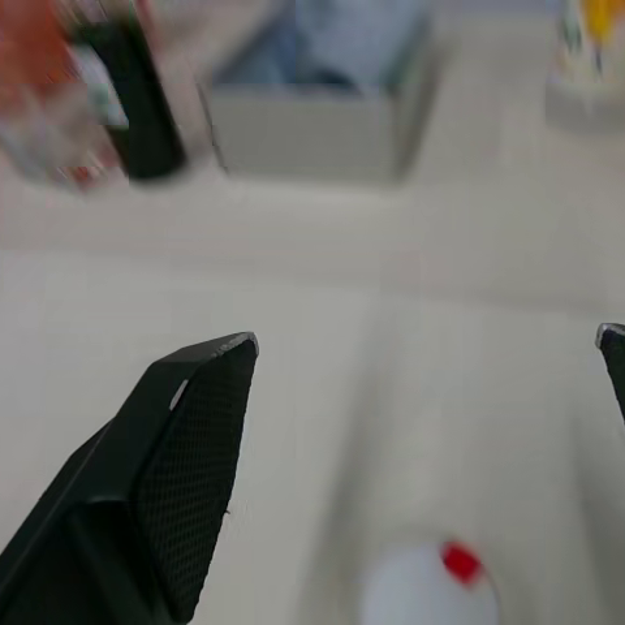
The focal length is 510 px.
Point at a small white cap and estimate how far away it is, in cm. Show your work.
Location: (427, 589)
Edges: (362, 582), (491, 582)
Span in the image = 491 - 362 = 129 px
Physical span ≈ 3.4 cm
Depth = focal length × physical span / span in the image = 510 × 3.4 / 129 = 13.4 cm
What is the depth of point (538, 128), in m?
0.319
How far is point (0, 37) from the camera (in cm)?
24.8
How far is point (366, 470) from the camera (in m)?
0.168
